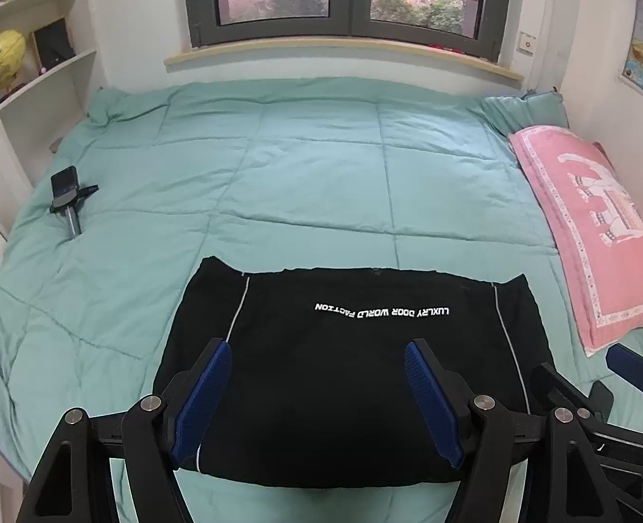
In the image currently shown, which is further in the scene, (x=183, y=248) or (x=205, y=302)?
(x=183, y=248)

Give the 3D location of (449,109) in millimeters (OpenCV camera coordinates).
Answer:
(437, -518, 839)

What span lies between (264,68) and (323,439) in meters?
1.077

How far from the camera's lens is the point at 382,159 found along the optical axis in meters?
0.725

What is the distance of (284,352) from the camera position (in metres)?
0.330

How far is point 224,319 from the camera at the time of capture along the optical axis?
0.366m

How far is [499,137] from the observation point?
2.575ft

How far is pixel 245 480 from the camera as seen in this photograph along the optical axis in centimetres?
23.7

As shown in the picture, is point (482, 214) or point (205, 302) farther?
point (482, 214)

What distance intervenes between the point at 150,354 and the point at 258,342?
195 millimetres

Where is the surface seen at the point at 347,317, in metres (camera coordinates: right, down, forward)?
(0.031, 0.068, 0.353)

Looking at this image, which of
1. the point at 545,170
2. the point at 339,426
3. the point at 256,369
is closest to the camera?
the point at 339,426

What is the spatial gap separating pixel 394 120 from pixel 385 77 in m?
0.222

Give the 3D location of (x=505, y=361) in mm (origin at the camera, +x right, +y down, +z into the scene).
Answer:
(248, 135, 321)

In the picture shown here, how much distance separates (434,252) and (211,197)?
0.488 meters

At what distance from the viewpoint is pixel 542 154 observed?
0.634 meters

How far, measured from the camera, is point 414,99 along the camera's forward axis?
860 mm

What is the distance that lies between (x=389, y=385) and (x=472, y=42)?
47.60 inches

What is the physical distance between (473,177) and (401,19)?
688mm

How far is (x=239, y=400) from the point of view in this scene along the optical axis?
0.295 metres

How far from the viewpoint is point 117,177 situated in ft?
2.214

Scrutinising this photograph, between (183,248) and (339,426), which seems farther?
(183,248)

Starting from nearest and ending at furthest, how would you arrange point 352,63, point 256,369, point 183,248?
point 256,369
point 183,248
point 352,63
